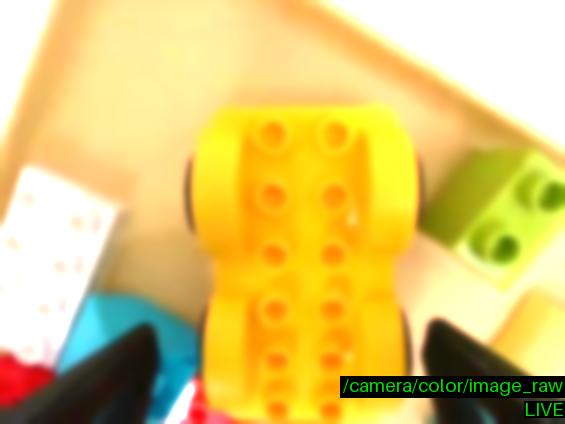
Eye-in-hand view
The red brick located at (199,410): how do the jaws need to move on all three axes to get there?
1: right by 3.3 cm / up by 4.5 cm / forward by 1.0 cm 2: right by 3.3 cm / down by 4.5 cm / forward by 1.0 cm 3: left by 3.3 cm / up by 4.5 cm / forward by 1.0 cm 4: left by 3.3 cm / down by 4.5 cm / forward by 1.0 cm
4
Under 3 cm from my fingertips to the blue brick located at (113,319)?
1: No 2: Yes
1
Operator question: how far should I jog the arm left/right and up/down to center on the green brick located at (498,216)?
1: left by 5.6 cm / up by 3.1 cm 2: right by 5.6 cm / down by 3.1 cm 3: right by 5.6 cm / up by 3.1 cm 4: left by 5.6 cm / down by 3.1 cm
3
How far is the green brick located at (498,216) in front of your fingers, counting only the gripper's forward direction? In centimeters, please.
1.3 cm.
